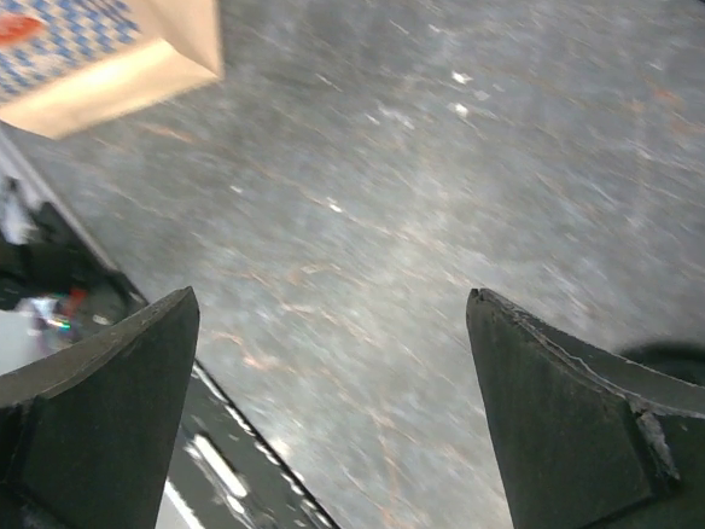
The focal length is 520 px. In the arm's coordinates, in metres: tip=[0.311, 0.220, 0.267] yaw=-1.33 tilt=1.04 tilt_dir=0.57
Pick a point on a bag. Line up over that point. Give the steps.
Bag: at (50, 39)
Spot straight below the gripper: (506, 286)
Offset right in the image ≈ -0.316 m
Offset up in the image ≈ 0.194 m
Image right, in the arm's axes = (cos(yaw), sin(yaw)) = (cos(-1.33), sin(-1.33)) = (0.238, -0.971)
Image up, in the arm's axes = (-sin(yaw), cos(yaw)) = (0.971, 0.238)
Move = offset right × image right + offset up × image up = -0.316 × (0.238, -0.971) + 0.194 × (0.971, 0.238) = (0.113, 0.353) m
New position = tip + move = (0.311, 0.220) + (0.113, 0.353) = (0.424, 0.573) m
Length of the move = √(0.113² + 0.353²) = 0.371 m
Lined up already (within 0.02 m)? 0.371 ≥ 0.02, so no
